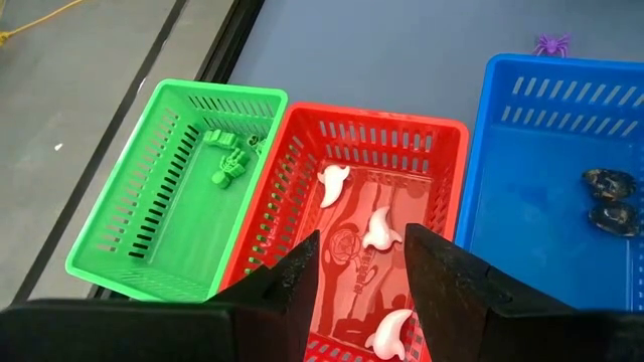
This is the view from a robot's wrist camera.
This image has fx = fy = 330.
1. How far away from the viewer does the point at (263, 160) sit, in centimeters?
20.3cm.
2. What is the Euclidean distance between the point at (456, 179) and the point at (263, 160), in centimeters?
11.3cm.
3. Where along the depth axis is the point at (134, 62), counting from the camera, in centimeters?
161.4cm.
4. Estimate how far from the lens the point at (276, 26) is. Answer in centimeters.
32.4cm.
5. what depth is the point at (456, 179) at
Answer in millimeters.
171mm.
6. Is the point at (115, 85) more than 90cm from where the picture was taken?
Yep.
